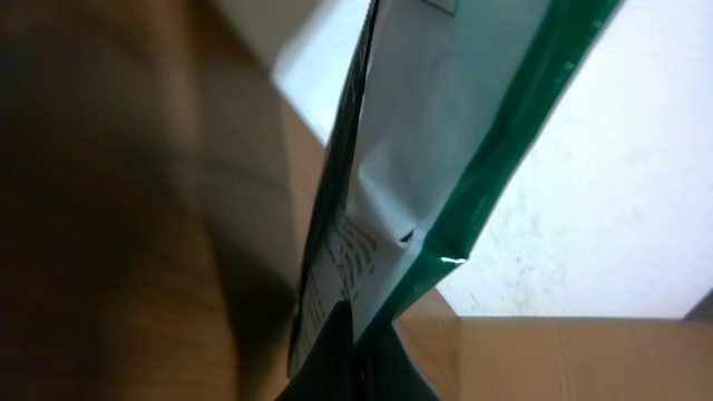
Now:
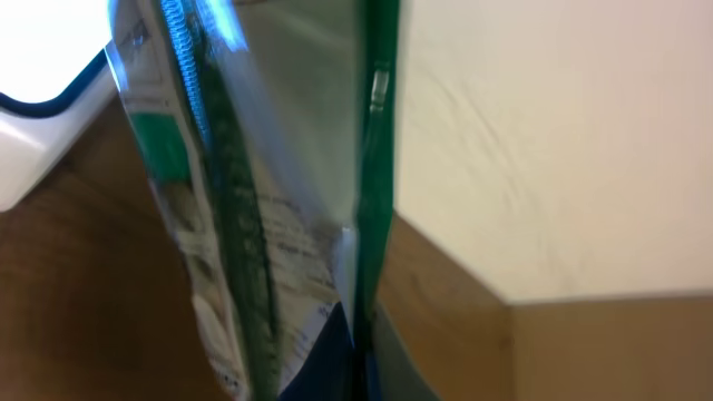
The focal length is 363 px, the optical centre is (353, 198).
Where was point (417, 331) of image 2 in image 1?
hidden
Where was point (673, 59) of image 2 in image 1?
out of view
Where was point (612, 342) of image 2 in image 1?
[557, 367]
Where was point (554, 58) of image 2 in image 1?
[648, 60]
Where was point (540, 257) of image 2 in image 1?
[511, 280]
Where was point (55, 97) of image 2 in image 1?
out of view
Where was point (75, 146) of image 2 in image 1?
out of view
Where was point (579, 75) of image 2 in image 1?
[663, 87]
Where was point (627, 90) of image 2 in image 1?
[701, 115]
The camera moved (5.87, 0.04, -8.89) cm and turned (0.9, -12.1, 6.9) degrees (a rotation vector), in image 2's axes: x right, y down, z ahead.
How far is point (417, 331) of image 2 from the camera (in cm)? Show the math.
Same point in image 1: hidden, so can't triangulate
Depth by eye ≈ 45.3 cm
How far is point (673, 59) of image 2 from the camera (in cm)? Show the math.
Same point in image 1: out of view, so can't triangulate
Depth by eye ≈ 25.4 cm
